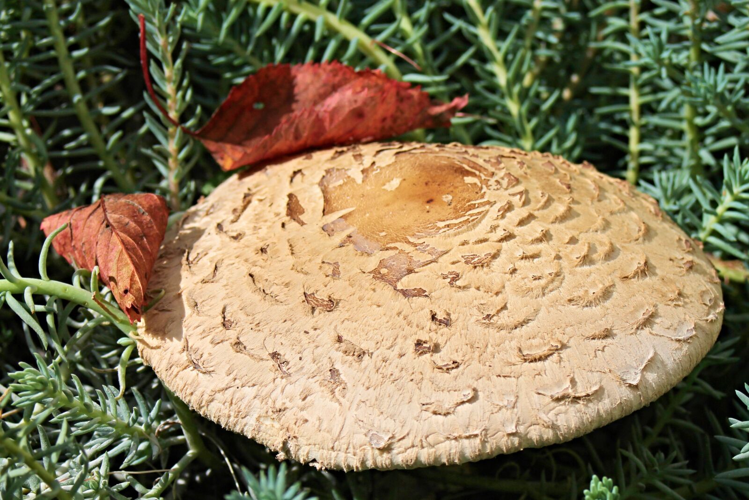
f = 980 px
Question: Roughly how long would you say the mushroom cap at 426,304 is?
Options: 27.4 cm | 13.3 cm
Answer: 13.3 cm

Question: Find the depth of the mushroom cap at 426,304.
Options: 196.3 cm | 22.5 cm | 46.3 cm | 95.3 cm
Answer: 22.5 cm

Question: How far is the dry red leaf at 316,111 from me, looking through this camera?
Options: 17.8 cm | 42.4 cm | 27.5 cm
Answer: 27.5 cm

